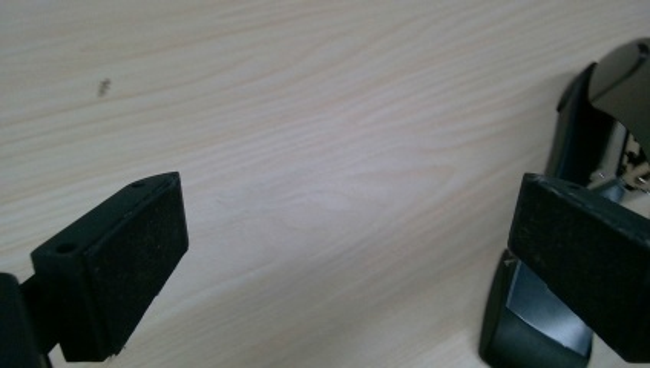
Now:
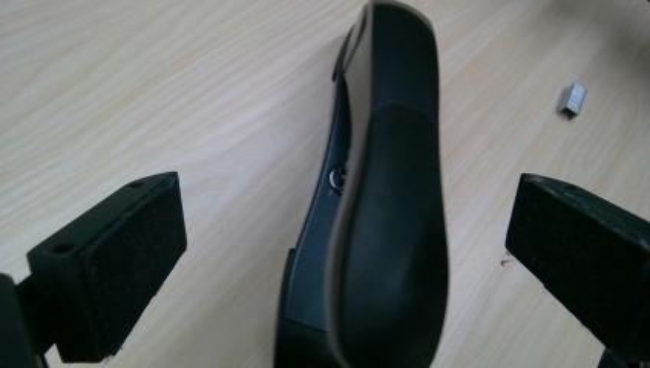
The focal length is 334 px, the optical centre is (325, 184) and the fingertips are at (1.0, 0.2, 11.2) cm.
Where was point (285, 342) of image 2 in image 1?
[503, 332]
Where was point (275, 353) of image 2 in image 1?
[480, 339]
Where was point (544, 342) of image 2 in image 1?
out of view
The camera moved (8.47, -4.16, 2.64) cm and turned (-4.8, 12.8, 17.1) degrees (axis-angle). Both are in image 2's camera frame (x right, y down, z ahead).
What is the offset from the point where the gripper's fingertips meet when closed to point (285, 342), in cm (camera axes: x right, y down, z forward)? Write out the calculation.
Same point in image 1: (503, 332)
Lens distortion: small
With the camera's turn undone = (503, 332) rotated by (4.8, -12.8, -17.1) degrees = (440, 247)
Parallax in x = 440 − 285 = 155 px
Pixels from centre = 440 − 325 = 115 px
Depth = (focal length × move right − pixels from centre × move ahead) ÷ parallax = (334 × 8.47 − 115 × 2.64) ÷ 155 = (2828.98 − 303.6) ÷ 155 = 2525.38 ÷ 155 = 16.3 cm
Right of the camera = (x − centre x) × depth ÷ focal length = (285 − 325) × 16.3 ÷ 334 = -2.0 cm
Down from the camera = (y − centre y) × depth ÷ focal length = (342 − 184) × 16.3 ÷ 334 = 7.7 cm
From the fingertips = (right, down, depth) − fingertips = (-2.0, 7.7, 16.3) − (1.0, 0.2, 11.2) = (-3.0, 7.5, 5.1) cm
Between the fingers? no
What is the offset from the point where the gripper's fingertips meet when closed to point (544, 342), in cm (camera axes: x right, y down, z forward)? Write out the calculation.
Same point in image 1: out of view, so can't triangulate
Depth by eye ≈ 19.8 cm
Right of the camera ≈ 13.2 cm
Down from the camera ≈ 9.5 cm
From the fingertips = (right, down, depth) − fingertips = (13.2, 9.5, 19.8) − (1.0, 0.2, 11.2) = (12.2, 9.3, 8.6) cm
Between the fingers? no
